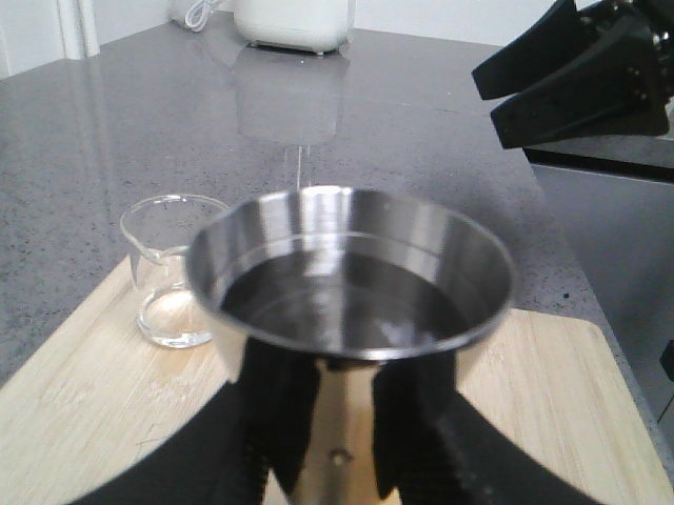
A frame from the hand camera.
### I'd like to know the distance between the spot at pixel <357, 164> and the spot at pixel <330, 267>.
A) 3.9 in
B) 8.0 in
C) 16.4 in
C

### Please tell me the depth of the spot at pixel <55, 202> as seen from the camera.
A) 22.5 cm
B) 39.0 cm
B

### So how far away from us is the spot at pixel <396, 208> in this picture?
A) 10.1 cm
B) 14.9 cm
A

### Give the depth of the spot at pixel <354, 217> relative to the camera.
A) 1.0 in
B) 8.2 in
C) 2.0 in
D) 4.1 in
D

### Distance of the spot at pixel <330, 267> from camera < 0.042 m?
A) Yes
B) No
B

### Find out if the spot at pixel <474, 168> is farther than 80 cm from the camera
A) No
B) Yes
A

